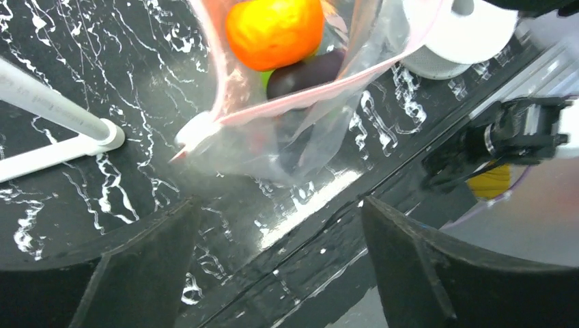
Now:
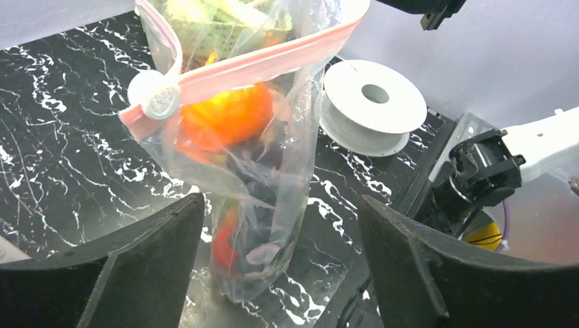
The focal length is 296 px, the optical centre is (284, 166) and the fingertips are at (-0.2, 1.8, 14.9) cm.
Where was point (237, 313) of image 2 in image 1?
[255, 190]
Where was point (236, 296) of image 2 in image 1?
[257, 179]
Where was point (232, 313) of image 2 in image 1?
[251, 189]
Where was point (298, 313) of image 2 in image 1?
[302, 202]
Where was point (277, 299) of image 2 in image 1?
[288, 189]
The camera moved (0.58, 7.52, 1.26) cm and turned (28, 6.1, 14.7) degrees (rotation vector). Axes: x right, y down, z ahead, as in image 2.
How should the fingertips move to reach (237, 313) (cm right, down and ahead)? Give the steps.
Same point in image 1: (255, 190)
Lens distortion: small
Corrected for the turn = (255, 190) rotated by (-28, -6.1, -14.7) degrees = (244, 369)
Disparity in y = 369 - 313 = 56 px
Pixels from centre = 369 - 166 = 203 px
Depth = (focal length · move down - pixels from centre · move ahead) / disparity = (296 · 7.52 - 203 · 1.26) / 56 = (2225.92 - 255.78) / 56 = 1970.14 / 56 = 35.2 cm
Right of the camera = (x - centre x) · depth / focal length = (237 - 284) · 35.2 / 296 = -5.6 cm
Down from the camera = (y - centre y) · depth / focal length = (313 - 166) · 35.2 / 296 = 17.5 cm
Offset = (right, down, depth) - fingertips = (-5.6, 17.5, 35.2) - (-0.2, 1.8, 14.9) = (-5.4, 15.7, 20.3) cm
Would closing now pinch that exact spot? no
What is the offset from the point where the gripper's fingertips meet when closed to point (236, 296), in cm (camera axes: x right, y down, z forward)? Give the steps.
Same point in image 1: (257, 179)
Lens distortion: small
Corrected for the turn = (257, 179) rotated by (-28, -6.1, -14.7) degrees = (243, 353)
Disparity in y = 353 - 296 = 57 px
Pixels from centre = 353 - 166 = 187 px
Depth = (focal length · move down - pixels from centre · move ahead) / disparity = (296 · 7.52 - 187 · 1.26) / 57 = (2225.92 - 235.62) / 57 = 1990.3 / 57 = 34.9 cm
Right of the camera = (x - centre x) · depth / focal length = (236 - 284) · 34.9 / 296 = -5.7 cm
Down from the camera = (y - centre y) · depth / focal length = (296 - 166) · 34.9 / 296 = 15.3 cm
Offset = (right, down, depth) - fingertips = (-5.7, 15.3, 34.9) - (-0.2, 1.8, 14.9) = (-5.5, 13.5, 20.0) cm
Would closing now pinch that exact spot? no
